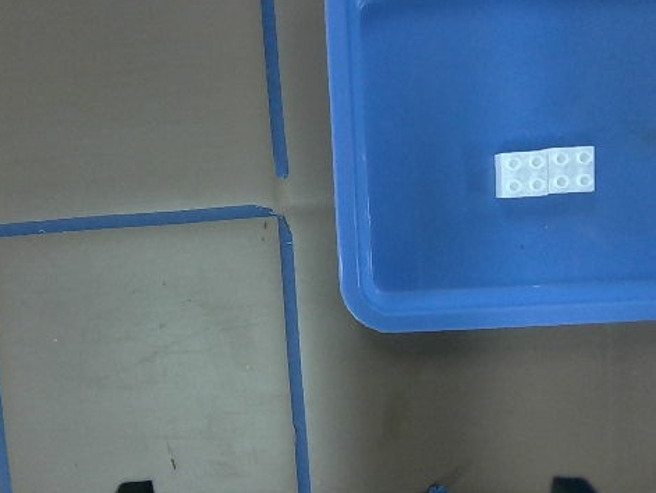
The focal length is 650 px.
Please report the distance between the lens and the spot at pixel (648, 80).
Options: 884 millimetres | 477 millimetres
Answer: 477 millimetres
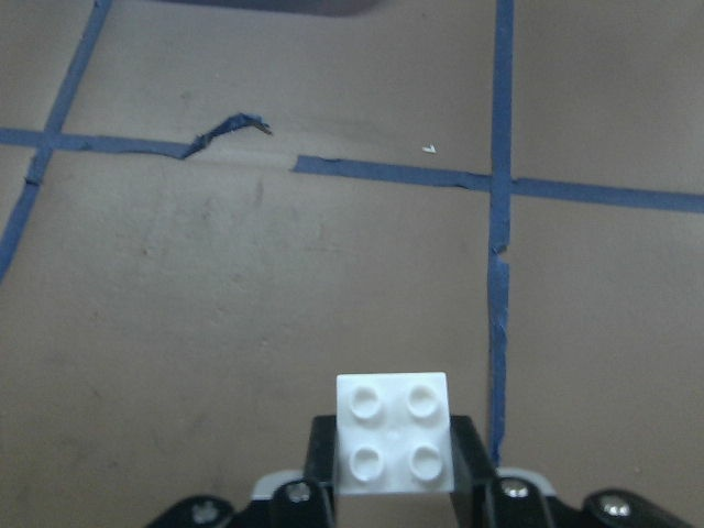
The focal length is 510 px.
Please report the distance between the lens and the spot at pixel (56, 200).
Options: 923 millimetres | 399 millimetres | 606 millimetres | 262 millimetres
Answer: 262 millimetres
